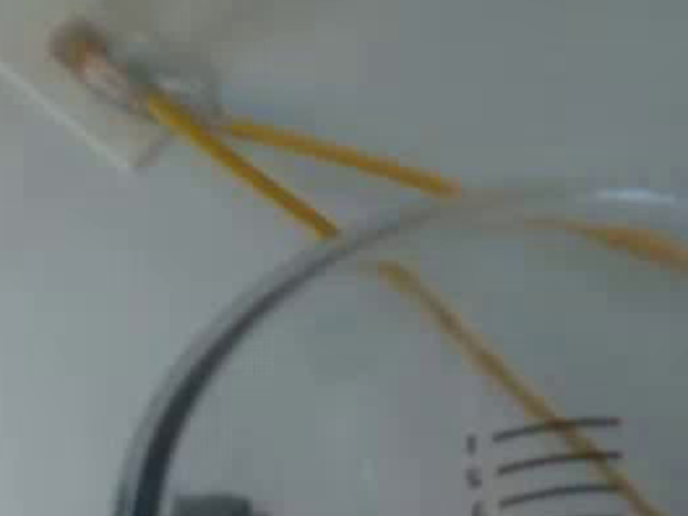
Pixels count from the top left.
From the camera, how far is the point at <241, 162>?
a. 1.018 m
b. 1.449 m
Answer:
a
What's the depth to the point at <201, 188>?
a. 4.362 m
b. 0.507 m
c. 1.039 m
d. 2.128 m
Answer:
c
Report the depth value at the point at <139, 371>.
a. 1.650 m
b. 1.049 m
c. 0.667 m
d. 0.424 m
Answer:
b
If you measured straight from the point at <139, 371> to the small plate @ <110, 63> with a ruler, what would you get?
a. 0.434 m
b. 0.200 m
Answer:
b
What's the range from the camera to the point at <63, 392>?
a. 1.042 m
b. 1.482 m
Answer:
a
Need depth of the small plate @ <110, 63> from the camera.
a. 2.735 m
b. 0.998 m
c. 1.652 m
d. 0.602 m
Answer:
b
